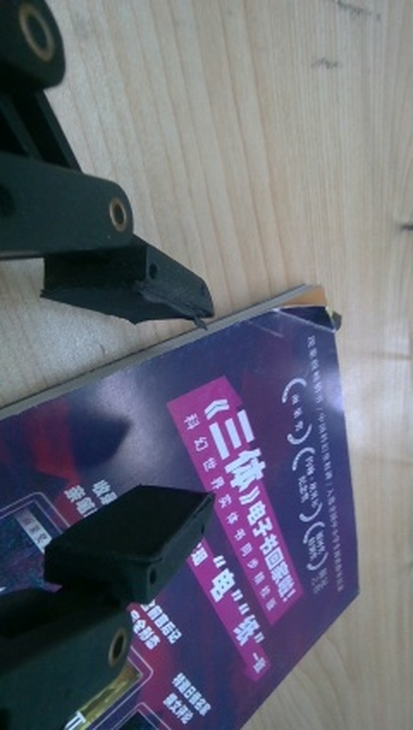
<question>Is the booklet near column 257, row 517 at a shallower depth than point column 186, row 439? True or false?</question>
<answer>false</answer>
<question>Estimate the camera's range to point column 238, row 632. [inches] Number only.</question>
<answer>6.4</answer>
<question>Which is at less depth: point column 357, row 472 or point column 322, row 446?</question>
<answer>point column 322, row 446</answer>
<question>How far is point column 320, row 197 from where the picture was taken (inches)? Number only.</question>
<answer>6.3</answer>
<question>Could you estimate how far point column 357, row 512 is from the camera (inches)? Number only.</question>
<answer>8.6</answer>
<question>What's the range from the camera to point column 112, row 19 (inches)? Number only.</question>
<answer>4.1</answer>
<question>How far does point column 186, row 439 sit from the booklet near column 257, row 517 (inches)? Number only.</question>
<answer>2.1</answer>
